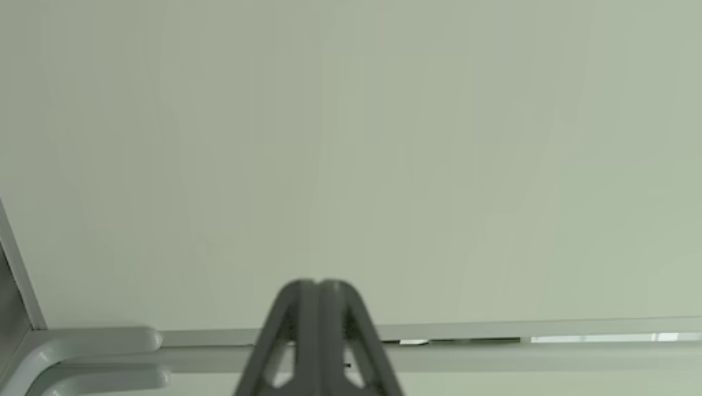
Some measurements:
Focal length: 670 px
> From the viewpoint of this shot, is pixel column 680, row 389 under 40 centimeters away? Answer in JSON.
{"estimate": false}
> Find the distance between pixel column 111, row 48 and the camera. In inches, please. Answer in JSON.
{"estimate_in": 27.8}
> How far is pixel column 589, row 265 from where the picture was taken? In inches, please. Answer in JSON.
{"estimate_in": 33.5}
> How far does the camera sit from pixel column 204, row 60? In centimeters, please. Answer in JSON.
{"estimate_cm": 71.6}
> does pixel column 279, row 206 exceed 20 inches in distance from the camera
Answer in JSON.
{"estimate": true}
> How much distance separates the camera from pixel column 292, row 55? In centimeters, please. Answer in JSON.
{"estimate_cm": 71.6}
